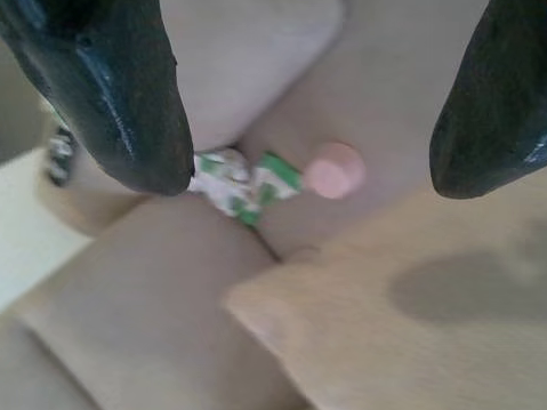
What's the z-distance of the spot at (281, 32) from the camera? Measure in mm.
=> 502
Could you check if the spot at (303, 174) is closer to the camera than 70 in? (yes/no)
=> Yes
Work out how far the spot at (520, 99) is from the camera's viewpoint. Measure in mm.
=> 71
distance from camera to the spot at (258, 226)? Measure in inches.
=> 34.4
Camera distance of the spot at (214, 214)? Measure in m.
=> 0.856
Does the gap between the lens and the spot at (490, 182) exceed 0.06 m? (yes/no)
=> Yes
